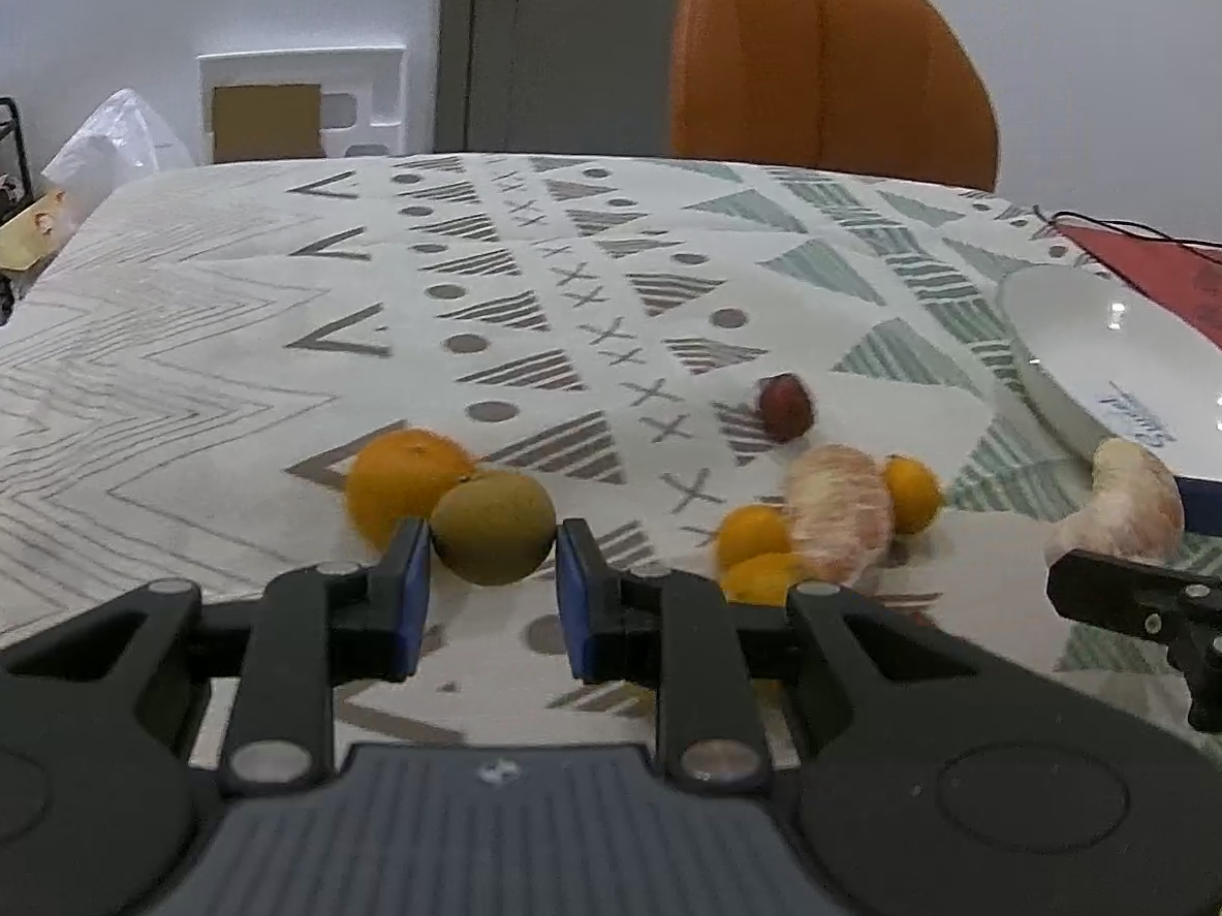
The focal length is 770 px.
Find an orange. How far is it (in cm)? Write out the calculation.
Location: (399, 474)
Edge pixels: (354, 524), (443, 435)
Size in the image = sqrt((443 - 354)^2 + (524 - 435)^2) = 126 px
Physical size: about 3.7 cm
Depth = focal length * physical size / size in the image = 770 * 3.7 / 126 = 22.6 cm
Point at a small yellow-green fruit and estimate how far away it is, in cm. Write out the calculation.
Location: (491, 525)
Edge pixels: (477, 476), (513, 582)
Size in the image = sqrt((513 - 477)^2 + (582 - 476)^2) = 112 px
Physical size: about 2.2 cm
Depth = focal length * physical size / size in the image = 770 * 2.2 / 112 = 15.1 cm
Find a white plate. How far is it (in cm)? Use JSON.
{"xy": [1110, 361], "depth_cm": 34.0}
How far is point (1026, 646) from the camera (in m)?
0.20
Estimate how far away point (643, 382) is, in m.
0.30
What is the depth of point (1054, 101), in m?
0.95
